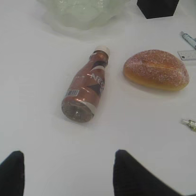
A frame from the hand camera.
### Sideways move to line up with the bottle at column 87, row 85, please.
Right by 3.2 cm

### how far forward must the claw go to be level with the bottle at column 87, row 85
Around 26.7 cm

